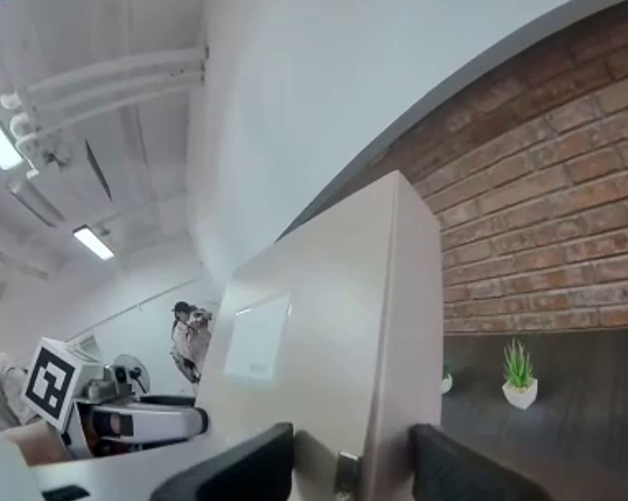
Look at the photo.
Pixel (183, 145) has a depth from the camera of 2.72 m.
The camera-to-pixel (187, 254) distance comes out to 4.66 m.
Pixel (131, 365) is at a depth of 3.51 m.
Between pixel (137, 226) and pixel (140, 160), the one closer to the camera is pixel (140, 160).
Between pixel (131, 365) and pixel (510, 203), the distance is 5.08 m.
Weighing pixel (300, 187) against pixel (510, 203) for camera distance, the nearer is pixel (510, 203).
